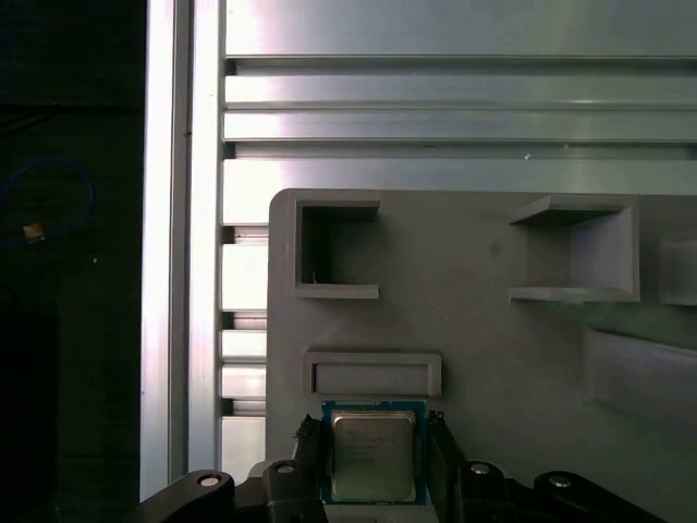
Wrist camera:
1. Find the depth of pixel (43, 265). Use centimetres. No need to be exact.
105cm from the camera.
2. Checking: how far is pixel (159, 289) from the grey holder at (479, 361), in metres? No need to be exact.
About 0.15m, straight-line.
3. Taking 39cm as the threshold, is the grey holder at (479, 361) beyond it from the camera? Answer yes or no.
no
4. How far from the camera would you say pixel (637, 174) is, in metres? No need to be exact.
0.20m.
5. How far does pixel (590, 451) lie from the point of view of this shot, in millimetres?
Around 190mm.
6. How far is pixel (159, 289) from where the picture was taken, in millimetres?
Looks like 200mm.
